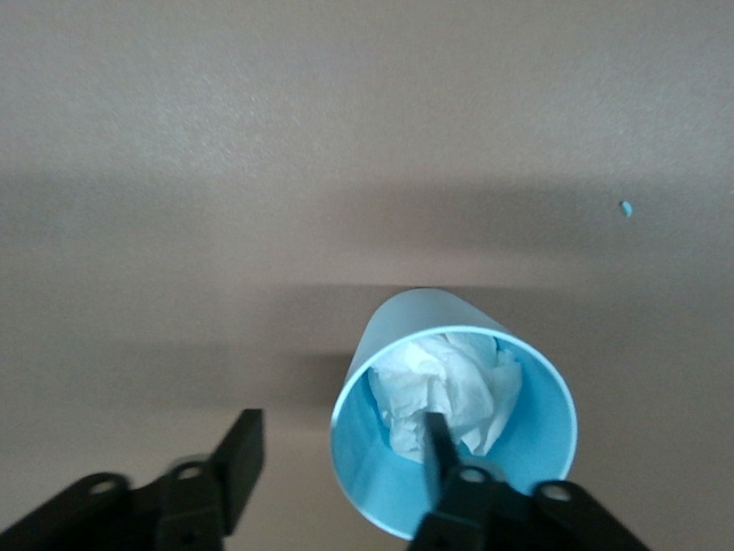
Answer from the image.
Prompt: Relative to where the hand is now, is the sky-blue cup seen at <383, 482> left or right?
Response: Right

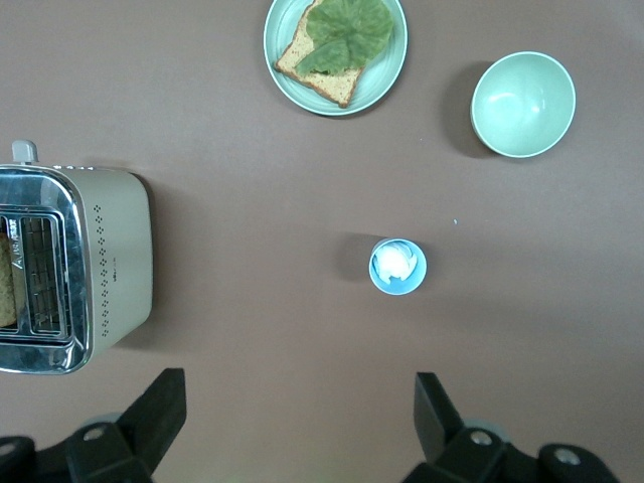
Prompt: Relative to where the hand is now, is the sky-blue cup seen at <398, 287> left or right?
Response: Right

